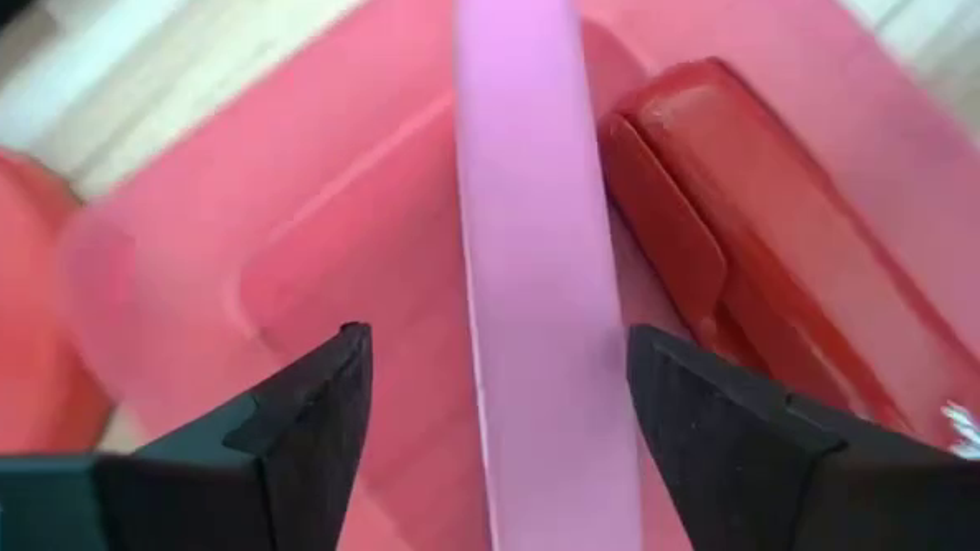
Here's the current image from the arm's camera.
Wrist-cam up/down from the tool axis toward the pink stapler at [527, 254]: up
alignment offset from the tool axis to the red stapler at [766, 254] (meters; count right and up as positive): [0.063, 0.013]
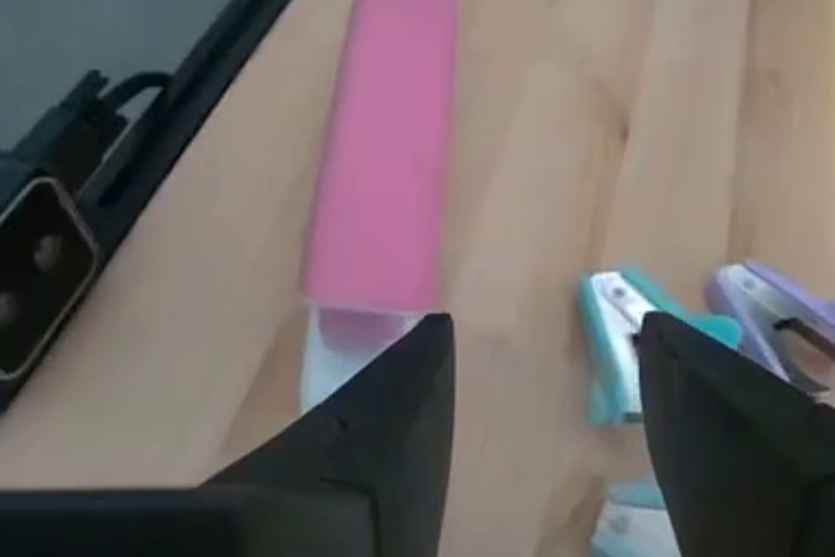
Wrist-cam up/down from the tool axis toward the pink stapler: up
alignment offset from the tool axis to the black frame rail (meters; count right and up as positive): [-0.115, 0.018]
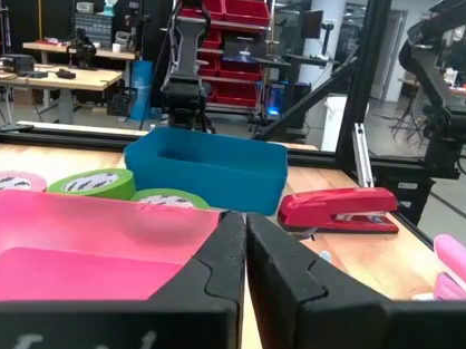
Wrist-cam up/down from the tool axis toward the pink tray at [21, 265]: down
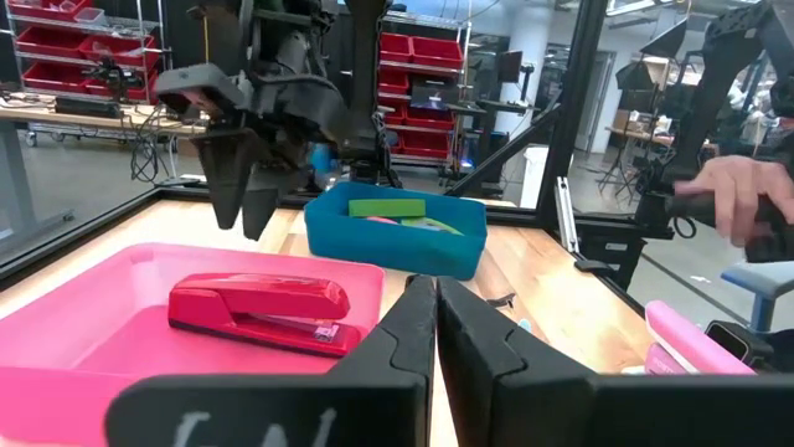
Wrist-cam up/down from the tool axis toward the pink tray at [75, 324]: down
